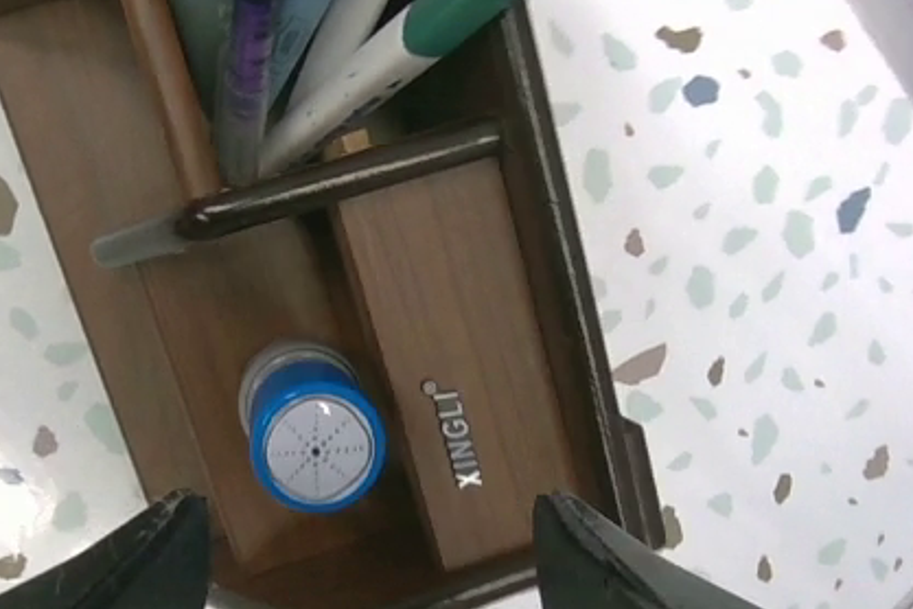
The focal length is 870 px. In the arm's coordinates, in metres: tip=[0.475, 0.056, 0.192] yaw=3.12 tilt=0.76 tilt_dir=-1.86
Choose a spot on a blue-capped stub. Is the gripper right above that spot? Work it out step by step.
Blue-capped stub: pixel (311, 452)
Spot straight below the gripper: (335, 471)
Gap right in the picture ≈ -0.005 m
Gap up in the picture ≈ 0.004 m
Picture right, in the arm's axes = (cos(yaw), sin(yaw)) = (cos(3.12), sin(3.12)) = (-1.000, 0.022)
Picture up, in the arm's axes = (-sin(yaw), cos(yaw)) = (-0.022, -1.000)
Move = gap right * picture right + gap up * picture up = -0.005 * (-1.000, 0.022) + 0.004 * (-0.022, -1.000) = (0.005, -0.004) m
Target = tip + move = (0.475, 0.056) + (0.005, -0.004) = (0.480, 0.052) m
Length of the move = sqrt(0.005^2 + (-0.004)^2) = 0.006 m
Lined up (within 0.02 m)? 0.006 < 0.02, so yes
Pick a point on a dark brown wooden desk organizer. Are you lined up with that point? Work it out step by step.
Dark brown wooden desk organizer: pixel (469, 303)
Spot straight below the gripper: (335, 471)
Gap right in the picture ≈ 0.035 m
Gap up in the picture ≈ 0.034 m
Picture right, in the arm's axes = (cos(yaw), sin(yaw)) = (cos(3.12), sin(3.12)) = (-1.000, 0.022)
Picture up, in the arm's axes = (-sin(yaw), cos(yaw)) = (-0.022, -1.000)
Move = gap right * picture right + gap up * picture up = 0.035 * (-1.000, 0.022) + 0.034 * (-0.022, -1.000) = (-0.036, -0.033) m
Target = tip + move = (0.475, 0.056) + (-0.036, -0.033) = (0.439, 0.023) m
Length of the move = sqrt((-0.036)^2 + (-0.033)^2) = 0.049 m
Lined up (within 0.02 m)? 0.049 >= 0.02, so no
